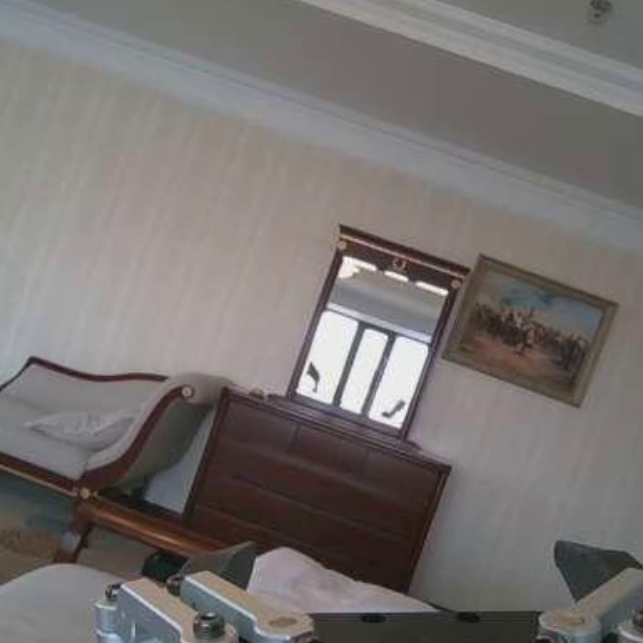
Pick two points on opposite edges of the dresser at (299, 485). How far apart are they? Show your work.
Real span: about 112.8 cm
Edges: (204, 454), (428, 527)
Apparent span = sqrt((428 - 204)^2 + (527 - 454)^2) = 236 px
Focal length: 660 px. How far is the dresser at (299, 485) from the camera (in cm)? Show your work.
Depth = focal length * real span / apparent span = 660 * 112.8 / 236 = 315.5 cm
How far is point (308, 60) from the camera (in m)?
3.112
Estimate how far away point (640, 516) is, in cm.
358.0
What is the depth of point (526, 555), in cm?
359.8
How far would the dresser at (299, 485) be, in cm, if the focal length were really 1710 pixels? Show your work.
Depth = focal length * real span / apparent span = 1710 * 112.8 / 236 = 817.3 cm
